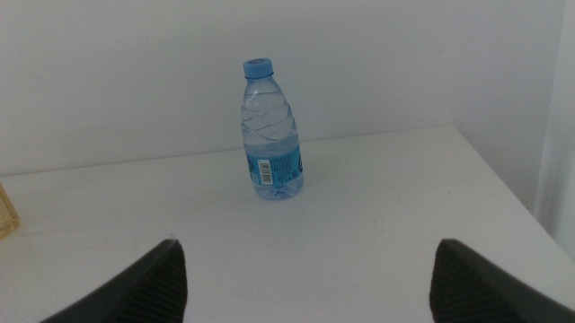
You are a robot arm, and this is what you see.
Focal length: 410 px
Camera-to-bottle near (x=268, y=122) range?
44.9 centimetres or so.
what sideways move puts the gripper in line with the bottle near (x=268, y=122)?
2.9 centimetres left to line up with the bottle near (x=268, y=122).
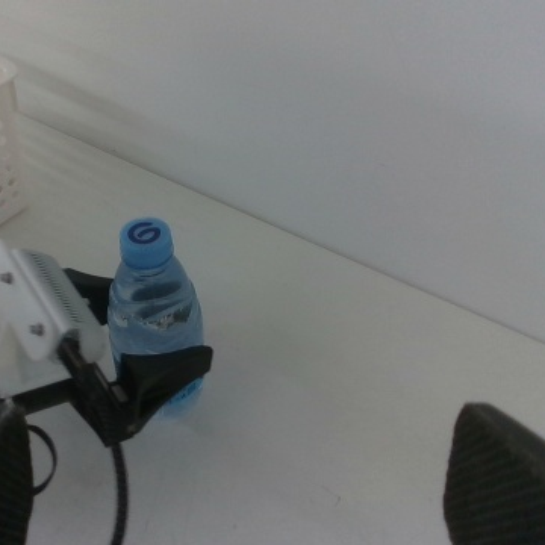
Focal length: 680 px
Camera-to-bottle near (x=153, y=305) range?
42.3 centimetres or so.
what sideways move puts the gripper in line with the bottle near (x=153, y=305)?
3.8 centimetres left to line up with the bottle near (x=153, y=305).
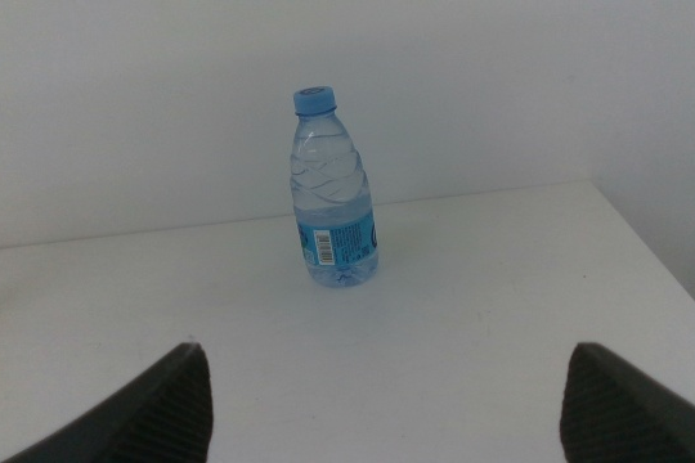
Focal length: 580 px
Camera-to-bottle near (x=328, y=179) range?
45.2 centimetres or so.
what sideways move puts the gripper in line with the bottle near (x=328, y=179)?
2.9 centimetres left to line up with the bottle near (x=328, y=179).
